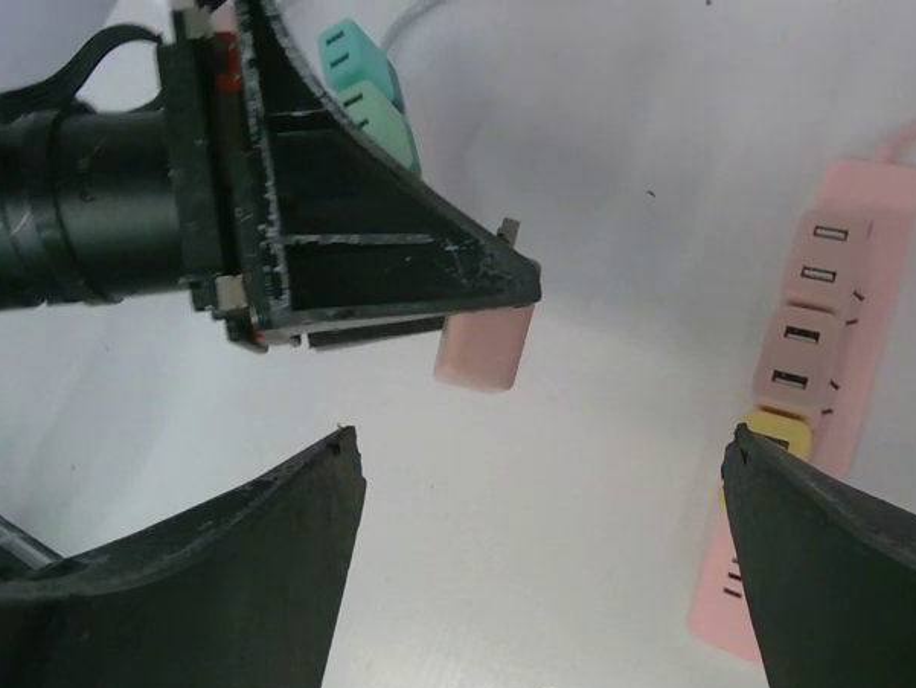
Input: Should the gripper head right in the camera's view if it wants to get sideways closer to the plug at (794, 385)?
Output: yes
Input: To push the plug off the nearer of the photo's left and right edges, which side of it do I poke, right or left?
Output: left
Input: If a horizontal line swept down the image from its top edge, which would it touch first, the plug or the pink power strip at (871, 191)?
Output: the pink power strip
